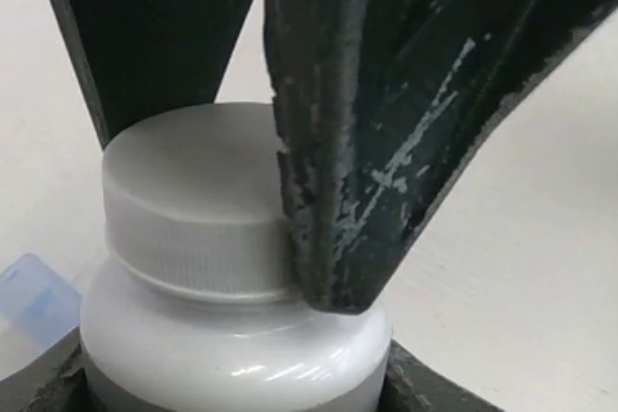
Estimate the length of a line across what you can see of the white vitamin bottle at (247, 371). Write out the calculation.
Real span ≈ 4.5 cm
Edge pixels: (89, 388), (385, 357)
Apparent span = √((385 − 89)² + (388 − 357)²) = 298 px
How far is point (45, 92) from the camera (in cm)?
37.5
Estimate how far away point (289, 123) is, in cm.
6.3
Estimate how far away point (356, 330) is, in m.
0.092
